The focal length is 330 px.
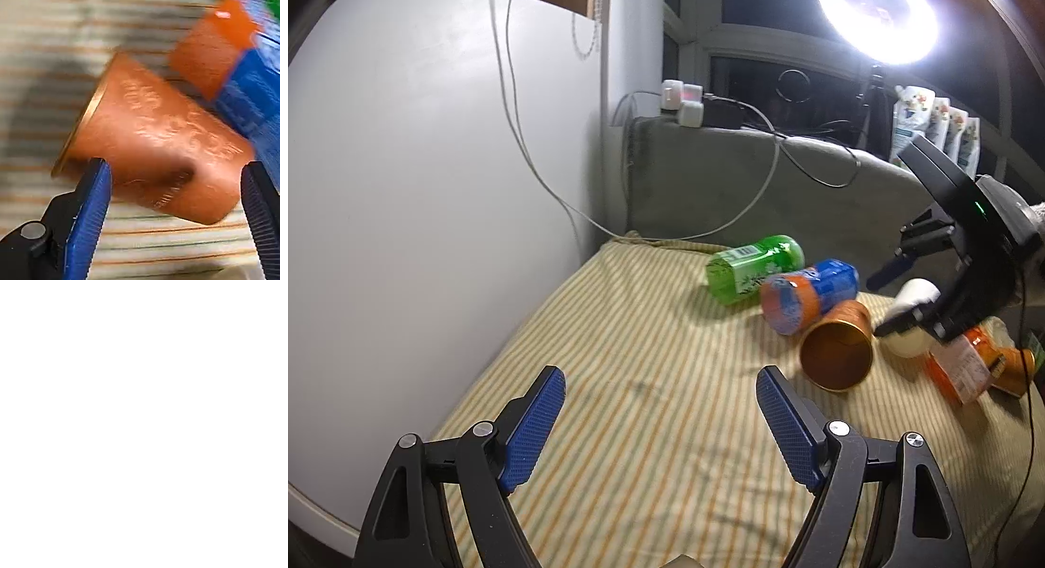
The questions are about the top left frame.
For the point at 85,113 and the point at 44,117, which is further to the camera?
the point at 44,117

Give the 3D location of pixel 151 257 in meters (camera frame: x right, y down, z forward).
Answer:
(0.006, 0.070, 0.190)

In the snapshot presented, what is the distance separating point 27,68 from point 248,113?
13.2 cm

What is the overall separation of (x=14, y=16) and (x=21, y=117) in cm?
6.7

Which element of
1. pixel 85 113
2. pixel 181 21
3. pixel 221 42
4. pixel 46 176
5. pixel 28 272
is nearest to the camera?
pixel 28 272

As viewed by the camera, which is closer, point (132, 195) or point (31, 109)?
point (132, 195)

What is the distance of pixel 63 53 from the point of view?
19.6 centimetres

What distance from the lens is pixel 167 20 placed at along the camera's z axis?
0.209 m

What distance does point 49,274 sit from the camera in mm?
74

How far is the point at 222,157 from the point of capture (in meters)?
0.145

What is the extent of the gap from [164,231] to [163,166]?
0.233 feet

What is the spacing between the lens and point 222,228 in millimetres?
198

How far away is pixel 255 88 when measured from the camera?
0.155 metres

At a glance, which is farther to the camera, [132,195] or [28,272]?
[132,195]

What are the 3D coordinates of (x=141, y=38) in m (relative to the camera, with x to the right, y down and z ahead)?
(0.001, -0.065, 0.205)

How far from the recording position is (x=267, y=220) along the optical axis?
0.084 m

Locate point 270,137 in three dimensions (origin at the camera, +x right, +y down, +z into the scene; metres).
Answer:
(0.067, 0.000, 0.162)

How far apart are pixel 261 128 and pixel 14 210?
145 mm

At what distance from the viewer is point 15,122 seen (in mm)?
187

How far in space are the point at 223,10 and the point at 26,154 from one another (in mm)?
134

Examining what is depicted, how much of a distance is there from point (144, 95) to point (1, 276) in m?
0.093

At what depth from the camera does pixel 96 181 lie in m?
0.105

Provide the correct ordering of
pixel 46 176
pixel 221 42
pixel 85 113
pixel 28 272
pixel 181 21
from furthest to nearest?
1. pixel 181 21
2. pixel 46 176
3. pixel 221 42
4. pixel 85 113
5. pixel 28 272
